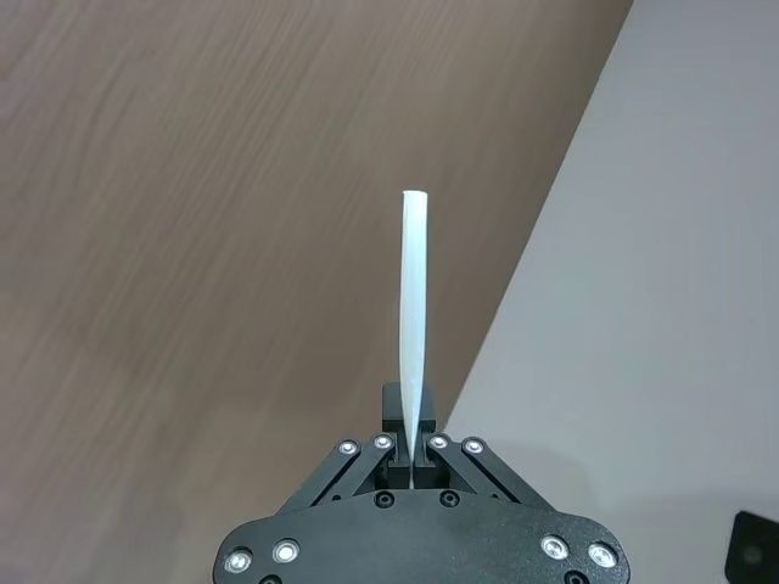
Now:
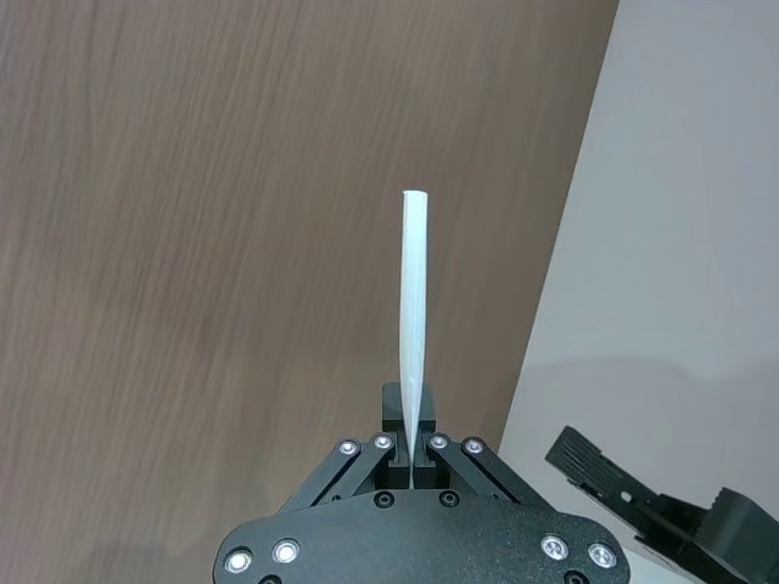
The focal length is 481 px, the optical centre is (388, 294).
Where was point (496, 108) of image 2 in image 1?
[436, 208]
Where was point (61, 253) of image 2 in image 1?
out of view
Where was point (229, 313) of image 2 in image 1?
[144, 346]
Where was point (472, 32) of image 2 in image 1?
[426, 143]
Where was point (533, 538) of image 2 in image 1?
on the gripper
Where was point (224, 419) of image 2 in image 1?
[113, 445]
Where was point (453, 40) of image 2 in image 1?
[407, 147]
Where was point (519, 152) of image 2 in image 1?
[451, 249]
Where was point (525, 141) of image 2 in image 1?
[458, 240]
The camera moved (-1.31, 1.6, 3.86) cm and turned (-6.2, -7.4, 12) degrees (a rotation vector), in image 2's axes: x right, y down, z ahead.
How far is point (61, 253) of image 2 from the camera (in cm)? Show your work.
In image 1: out of view, so can't triangulate
Depth ≈ 21.8 cm
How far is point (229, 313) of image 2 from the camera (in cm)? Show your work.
In image 1: (144, 346)
Lens distortion: small
Without the rotation = (144, 346) rotated by (6.2, 7.4, -12) degrees = (229, 333)
Shift in y = 333 - 313 = 20 px
Pixels from centre = 333 - 294 = 39 px
Depth = (focal length × move down - pixels from centre × move ahead) / shift = (481 × 1.6 - 39 × 3.86) / 20 = (769.6 - 150.54) / 20 = 619.06 / 20 = 31.0 cm
